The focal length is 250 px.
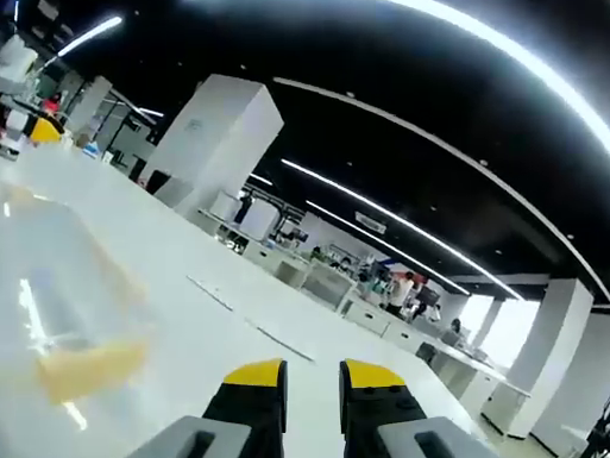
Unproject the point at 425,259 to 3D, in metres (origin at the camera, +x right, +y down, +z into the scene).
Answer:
(2.334, 0.568, 4.466)

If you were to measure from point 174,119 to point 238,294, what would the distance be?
359.3 centimetres

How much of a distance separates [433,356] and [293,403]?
316.2cm

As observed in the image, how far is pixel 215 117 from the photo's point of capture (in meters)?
2.837

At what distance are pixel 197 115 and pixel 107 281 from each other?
10.915 ft

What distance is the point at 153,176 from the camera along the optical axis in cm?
249.0

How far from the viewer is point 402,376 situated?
51.9cm

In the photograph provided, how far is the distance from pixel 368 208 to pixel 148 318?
182.58 inches

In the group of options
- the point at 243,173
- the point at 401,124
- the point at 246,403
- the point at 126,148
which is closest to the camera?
the point at 246,403

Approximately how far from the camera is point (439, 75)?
1.690 m

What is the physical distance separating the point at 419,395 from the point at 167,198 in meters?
1.865

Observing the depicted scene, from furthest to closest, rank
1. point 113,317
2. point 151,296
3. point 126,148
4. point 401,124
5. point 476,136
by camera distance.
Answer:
1. point 126,148
2. point 401,124
3. point 476,136
4. point 151,296
5. point 113,317

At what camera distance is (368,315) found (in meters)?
2.185

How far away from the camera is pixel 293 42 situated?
2.168 meters

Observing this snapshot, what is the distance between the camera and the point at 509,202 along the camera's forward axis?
2.373 meters

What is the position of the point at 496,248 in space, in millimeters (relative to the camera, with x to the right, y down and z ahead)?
(3218, 241, 3328)

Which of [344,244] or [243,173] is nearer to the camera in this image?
[243,173]

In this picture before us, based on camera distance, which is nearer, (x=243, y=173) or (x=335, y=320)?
(x=335, y=320)

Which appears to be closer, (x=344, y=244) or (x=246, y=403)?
(x=246, y=403)

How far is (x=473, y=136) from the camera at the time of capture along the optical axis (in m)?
2.031

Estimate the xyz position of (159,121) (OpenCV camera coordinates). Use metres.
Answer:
(-2.215, -1.689, 3.136)

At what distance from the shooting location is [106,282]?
231 millimetres

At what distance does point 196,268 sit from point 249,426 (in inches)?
20.76
